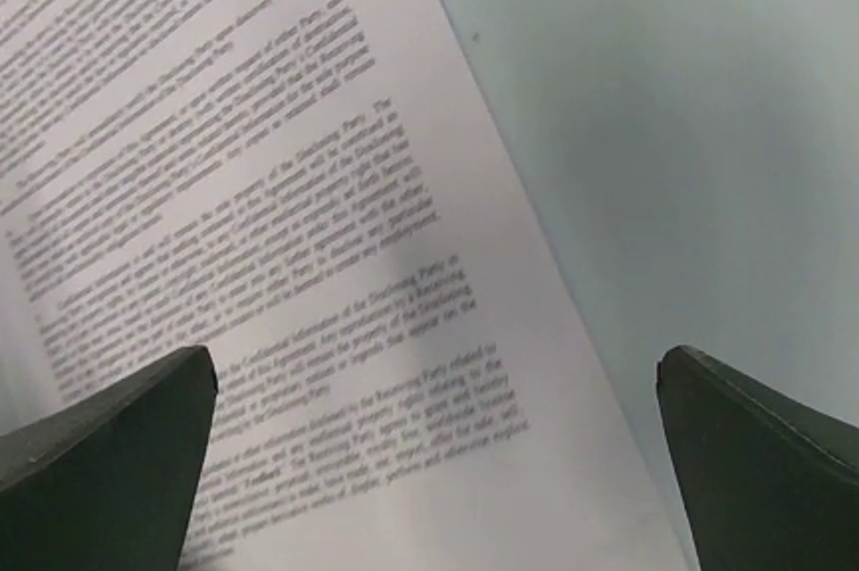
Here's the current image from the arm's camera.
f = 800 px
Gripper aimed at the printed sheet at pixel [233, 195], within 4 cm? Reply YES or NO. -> NO
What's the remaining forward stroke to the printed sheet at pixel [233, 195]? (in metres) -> The gripper's remaining advance to be level with the printed sheet at pixel [233, 195] is 0.100 m.
